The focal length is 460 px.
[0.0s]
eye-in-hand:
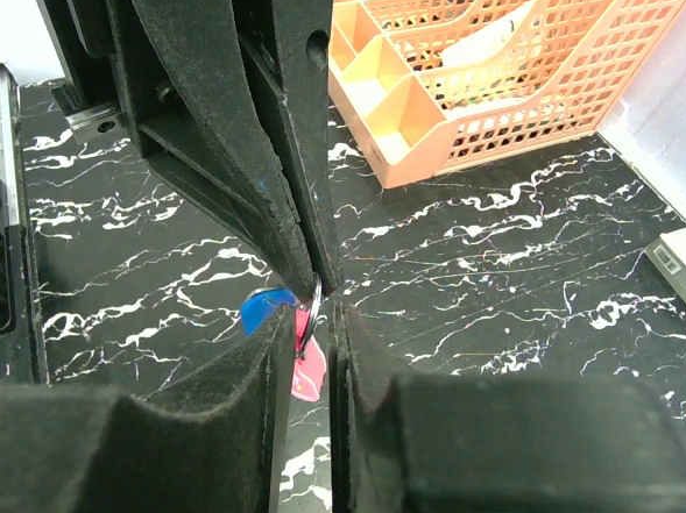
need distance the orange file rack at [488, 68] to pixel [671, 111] 0.230 meters
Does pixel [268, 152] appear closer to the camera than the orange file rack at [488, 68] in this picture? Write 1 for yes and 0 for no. 1
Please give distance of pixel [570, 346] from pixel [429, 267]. 0.157 meters
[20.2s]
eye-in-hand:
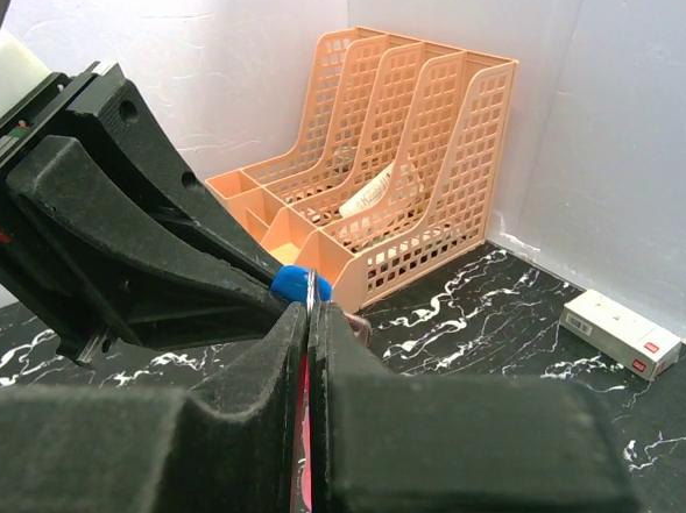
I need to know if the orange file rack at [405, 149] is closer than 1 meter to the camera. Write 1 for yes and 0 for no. 1
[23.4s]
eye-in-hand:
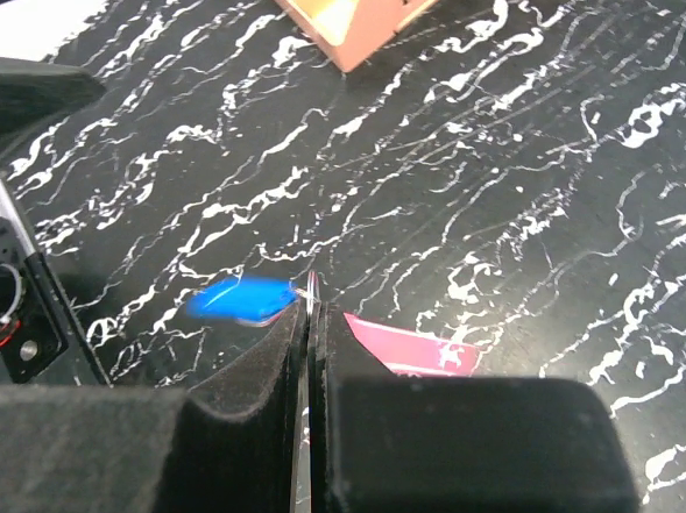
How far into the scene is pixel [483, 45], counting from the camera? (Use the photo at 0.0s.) 0.582 meters
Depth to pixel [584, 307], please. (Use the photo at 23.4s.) 0.357 meters
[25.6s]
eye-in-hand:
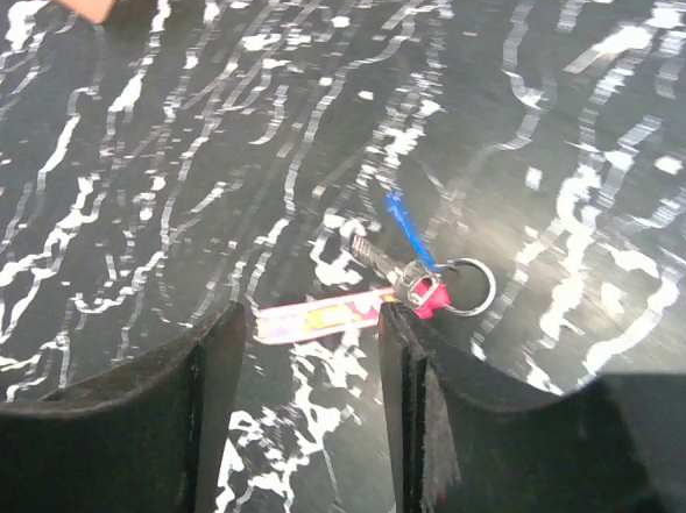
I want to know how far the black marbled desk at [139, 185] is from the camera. 0.303 meters
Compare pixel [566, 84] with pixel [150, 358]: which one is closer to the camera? pixel [150, 358]
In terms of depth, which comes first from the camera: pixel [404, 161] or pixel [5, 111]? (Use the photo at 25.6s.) pixel [404, 161]
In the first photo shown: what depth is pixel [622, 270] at 0.504 meters
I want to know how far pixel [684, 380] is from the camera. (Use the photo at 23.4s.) 0.329 meters
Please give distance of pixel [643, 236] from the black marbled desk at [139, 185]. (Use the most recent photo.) 0.294 meters
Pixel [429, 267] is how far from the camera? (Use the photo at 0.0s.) 0.487 meters
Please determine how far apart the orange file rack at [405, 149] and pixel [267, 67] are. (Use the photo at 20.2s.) 0.300 meters
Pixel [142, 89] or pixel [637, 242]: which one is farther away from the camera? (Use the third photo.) pixel [142, 89]
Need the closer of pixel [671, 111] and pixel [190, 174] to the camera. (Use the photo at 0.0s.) pixel [190, 174]
